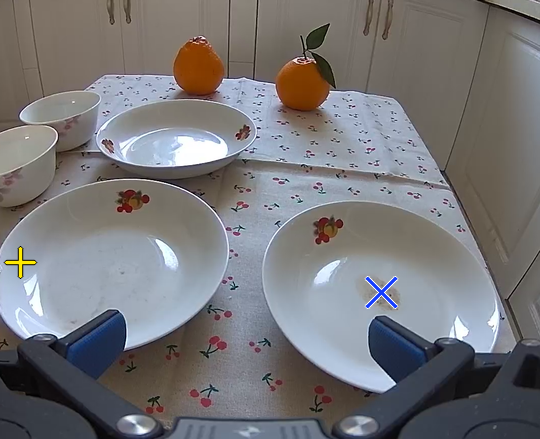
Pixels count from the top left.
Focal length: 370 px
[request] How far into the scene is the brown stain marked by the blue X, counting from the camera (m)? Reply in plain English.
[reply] Estimated at 0.280 meters.
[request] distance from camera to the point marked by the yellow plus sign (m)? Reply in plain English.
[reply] It's 0.245 meters away.
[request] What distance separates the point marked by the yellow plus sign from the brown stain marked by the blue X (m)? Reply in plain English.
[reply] ~0.282 meters
